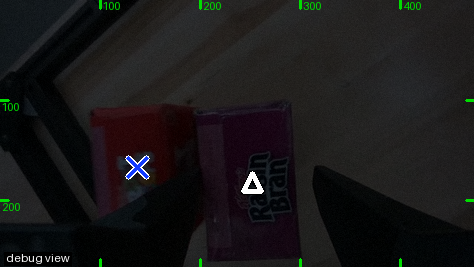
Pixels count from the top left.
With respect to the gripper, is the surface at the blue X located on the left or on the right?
left
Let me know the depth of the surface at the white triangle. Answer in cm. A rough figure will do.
11
